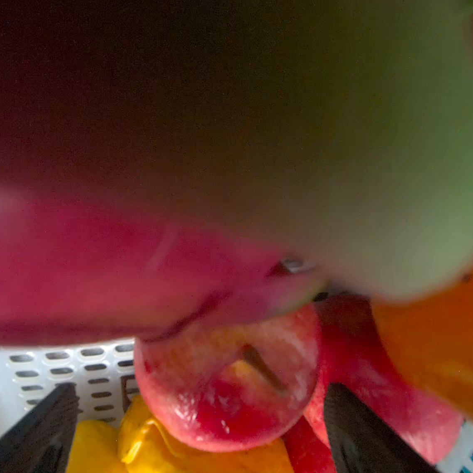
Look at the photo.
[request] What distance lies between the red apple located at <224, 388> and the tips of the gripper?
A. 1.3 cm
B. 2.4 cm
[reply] B
